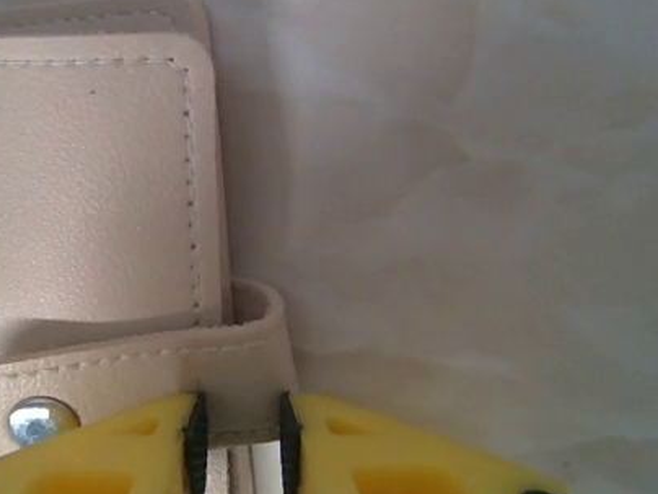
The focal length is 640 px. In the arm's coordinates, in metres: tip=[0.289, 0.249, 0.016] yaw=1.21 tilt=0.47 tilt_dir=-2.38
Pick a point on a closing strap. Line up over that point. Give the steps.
Closing strap: pixel (144, 379)
Spot straight below the gripper: (245, 423)
Error right in the picture ≈ -0.011 m
Error up in the picture ≈ 0.010 m
Picture right, in the arm's axes = (cos(yaw), sin(yaw)) = (cos(1.21), sin(1.21)) = (0.353, 0.936)
Picture up, in the arm's axes = (-sin(yaw), cos(yaw)) = (-0.936, 0.353)
Move = error right * picture right + error up * picture up = -0.011 * (0.353, 0.936) + 0.010 * (-0.936, 0.353) = (-0.013, -0.007) m
Goal = tip + move = (0.289, 0.249) + (-0.013, -0.007) = (0.276, 0.242) m
Length of the move = sqrt((-0.013)^2 + (-0.007)^2) = 0.015 m
Lined up already (within 0.02 m)? 0.015 < 0.02, so yes
